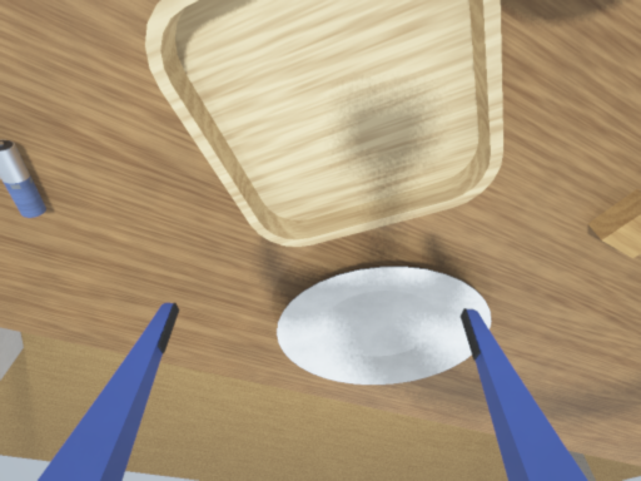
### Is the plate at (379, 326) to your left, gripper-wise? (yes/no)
no

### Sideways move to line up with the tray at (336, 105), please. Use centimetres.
right 0.7

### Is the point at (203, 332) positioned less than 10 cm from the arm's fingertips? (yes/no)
no

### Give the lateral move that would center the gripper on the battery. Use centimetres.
left 18.8

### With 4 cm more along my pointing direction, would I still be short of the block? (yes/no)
yes

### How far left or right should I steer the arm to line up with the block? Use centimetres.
right 19.7

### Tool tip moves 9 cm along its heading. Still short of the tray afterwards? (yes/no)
yes

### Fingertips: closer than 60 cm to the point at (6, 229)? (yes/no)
yes

